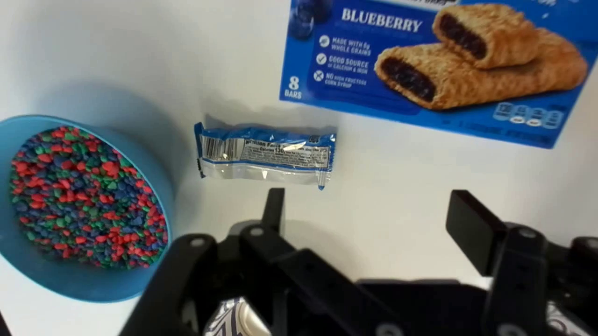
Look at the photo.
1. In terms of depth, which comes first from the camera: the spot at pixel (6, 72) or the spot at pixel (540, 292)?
The spot at pixel (540, 292)
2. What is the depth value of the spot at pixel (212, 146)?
29.0 centimetres
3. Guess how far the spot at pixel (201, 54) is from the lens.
28.4 centimetres
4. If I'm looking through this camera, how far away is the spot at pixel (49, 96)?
31.5 centimetres
